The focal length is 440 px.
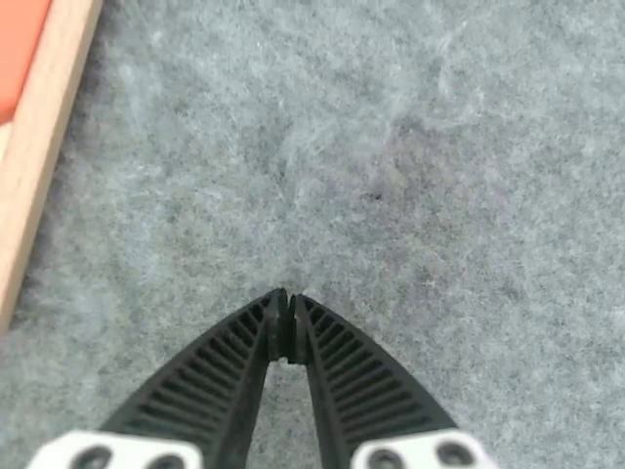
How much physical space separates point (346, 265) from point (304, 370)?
0.037 meters

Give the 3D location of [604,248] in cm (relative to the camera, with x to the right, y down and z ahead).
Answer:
(11.4, 0.6, 17.9)

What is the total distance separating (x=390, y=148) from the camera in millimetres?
158

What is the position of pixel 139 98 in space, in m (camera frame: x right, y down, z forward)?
(-0.057, -0.042, 0.137)

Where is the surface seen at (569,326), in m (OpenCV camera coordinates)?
(0.096, 0.035, 0.171)

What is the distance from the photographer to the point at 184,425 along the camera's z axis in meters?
0.082

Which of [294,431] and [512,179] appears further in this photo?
[512,179]

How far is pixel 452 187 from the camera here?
0.164 metres

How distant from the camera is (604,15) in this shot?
0.191 m

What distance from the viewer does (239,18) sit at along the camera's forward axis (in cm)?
14.9

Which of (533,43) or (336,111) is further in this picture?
(533,43)

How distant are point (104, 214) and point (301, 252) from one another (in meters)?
0.061

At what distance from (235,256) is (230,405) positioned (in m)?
0.060

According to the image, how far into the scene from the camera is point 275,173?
146 mm

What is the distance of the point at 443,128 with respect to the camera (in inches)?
6.49

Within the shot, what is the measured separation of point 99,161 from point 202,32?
5.4cm

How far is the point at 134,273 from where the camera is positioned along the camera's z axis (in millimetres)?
131

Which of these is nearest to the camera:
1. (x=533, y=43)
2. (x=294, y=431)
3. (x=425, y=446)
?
(x=425, y=446)

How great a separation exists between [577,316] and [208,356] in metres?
0.144

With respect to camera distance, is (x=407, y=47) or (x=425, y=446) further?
(x=407, y=47)

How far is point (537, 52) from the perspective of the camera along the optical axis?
0.590 ft

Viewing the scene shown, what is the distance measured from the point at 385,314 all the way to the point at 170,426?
0.087 m

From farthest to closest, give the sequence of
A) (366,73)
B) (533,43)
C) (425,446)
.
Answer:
(533,43) > (366,73) > (425,446)
